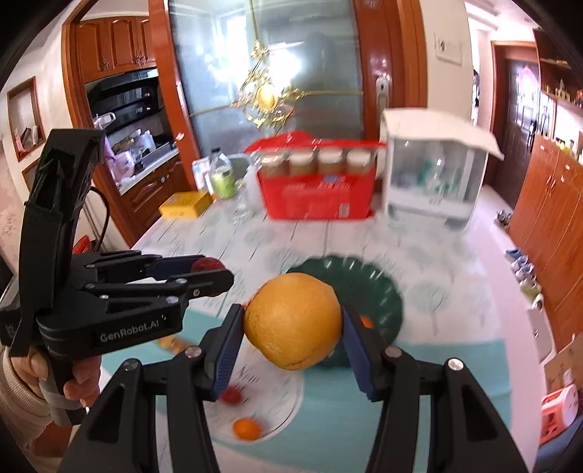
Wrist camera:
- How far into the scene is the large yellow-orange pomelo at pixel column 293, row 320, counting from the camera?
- 4.0 in.
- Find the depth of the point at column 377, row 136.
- 22.5 in.
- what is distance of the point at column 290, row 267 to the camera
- 19.0 in.
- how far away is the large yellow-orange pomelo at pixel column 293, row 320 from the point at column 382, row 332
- 11.3 in.
